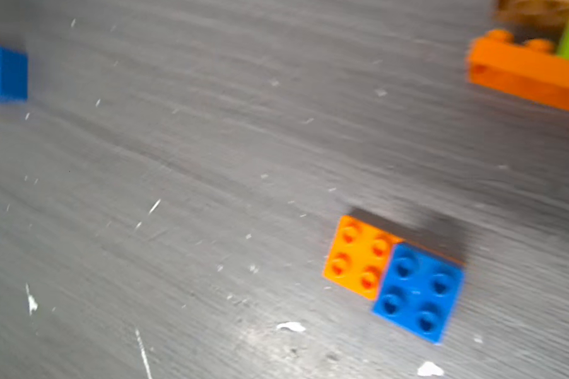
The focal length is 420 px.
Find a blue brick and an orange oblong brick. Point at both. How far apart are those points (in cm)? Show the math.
Blue brick: at (420, 286), depth ≈ 18.2 cm
Orange oblong brick: at (525, 70), depth ≈ 16.6 cm
Gap in the image plane ≈ 9.0 cm
Depth gap = 18.2 - 16.6 = 1.6 cm
Straight-line distance = √(gap in the image plane² + depth gap²) = √(9.0² + 1.6²) = 9.1 cm
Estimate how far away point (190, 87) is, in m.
0.26
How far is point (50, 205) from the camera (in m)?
0.30
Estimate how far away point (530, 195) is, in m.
0.19
